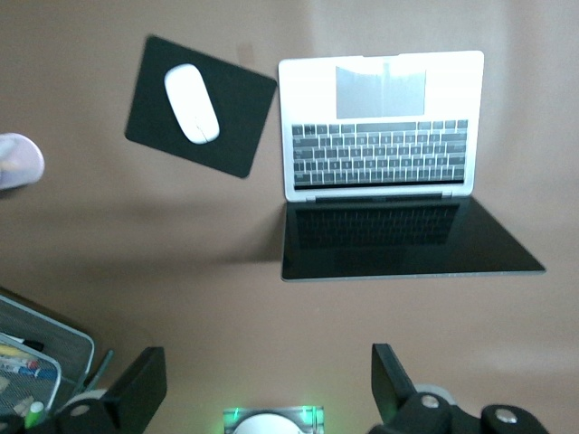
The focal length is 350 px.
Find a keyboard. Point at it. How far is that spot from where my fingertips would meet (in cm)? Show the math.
Where the fingertips would meet: pixel (270, 353), depth: about 16.4 cm
Keyboard: pixel (394, 153), depth: about 55.0 cm
Forward = object depth - fingertip depth = 55.0 - 16.4 = 38.6 cm
Right of the fingertips: about 17.1 cm
Down from the fingertips: about -16.8 cm
Distance = sqrt(forward^2 + right^2 + down^2) = sqrt(38.6^2 + 17.1^2 + (-16.8)^2) = 45.4 cm
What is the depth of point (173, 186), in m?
0.576
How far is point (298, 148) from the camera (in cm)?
55.1
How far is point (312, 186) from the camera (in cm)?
56.6
